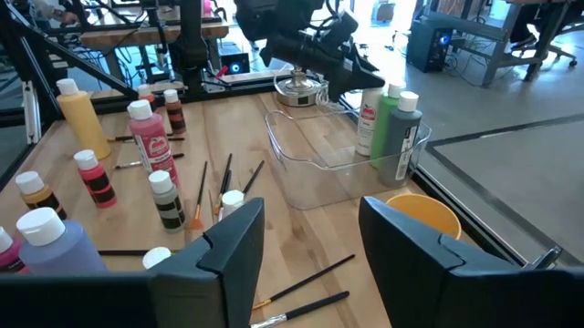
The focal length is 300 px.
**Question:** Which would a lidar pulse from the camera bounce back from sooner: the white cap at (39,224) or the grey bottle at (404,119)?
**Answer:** the white cap

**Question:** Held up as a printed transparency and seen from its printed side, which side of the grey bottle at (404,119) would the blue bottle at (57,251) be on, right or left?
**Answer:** left

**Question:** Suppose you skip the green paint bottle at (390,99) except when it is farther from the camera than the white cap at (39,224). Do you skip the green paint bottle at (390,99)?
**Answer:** no

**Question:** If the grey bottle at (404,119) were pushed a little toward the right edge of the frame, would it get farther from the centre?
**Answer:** yes

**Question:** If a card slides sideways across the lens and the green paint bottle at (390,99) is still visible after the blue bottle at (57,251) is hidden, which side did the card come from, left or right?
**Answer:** left

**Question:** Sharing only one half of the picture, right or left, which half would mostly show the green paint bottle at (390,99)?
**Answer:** right

